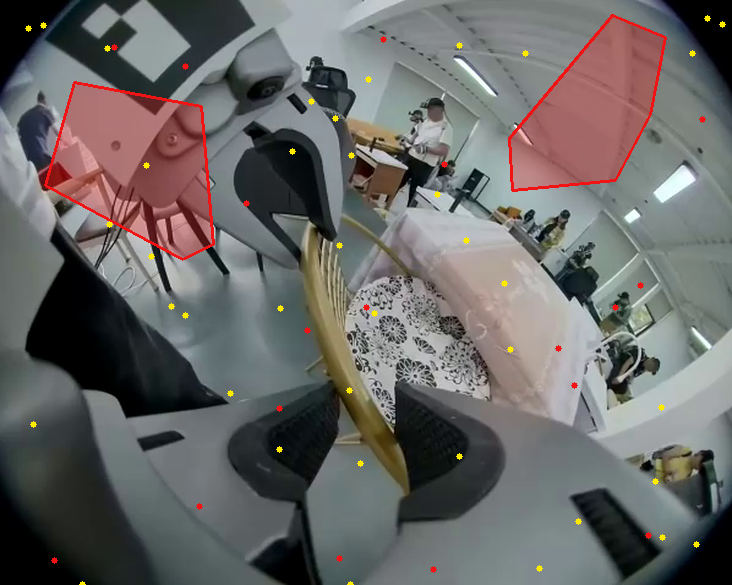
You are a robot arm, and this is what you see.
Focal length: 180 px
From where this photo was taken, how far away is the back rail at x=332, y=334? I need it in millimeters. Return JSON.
{"value_mm": 114}
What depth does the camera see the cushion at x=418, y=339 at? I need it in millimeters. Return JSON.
{"value_mm": 443}
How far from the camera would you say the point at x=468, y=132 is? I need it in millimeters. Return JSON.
{"value_mm": 3805}
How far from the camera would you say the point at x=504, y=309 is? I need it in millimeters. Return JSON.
{"value_mm": 322}
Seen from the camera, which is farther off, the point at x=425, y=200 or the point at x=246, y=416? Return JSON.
{"value": "point at x=425, y=200"}
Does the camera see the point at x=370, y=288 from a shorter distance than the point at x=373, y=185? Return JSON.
{"value": true}
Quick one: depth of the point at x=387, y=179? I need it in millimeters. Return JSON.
{"value_mm": 1838}
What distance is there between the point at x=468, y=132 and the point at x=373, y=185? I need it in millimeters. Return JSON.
{"value_mm": 4702}
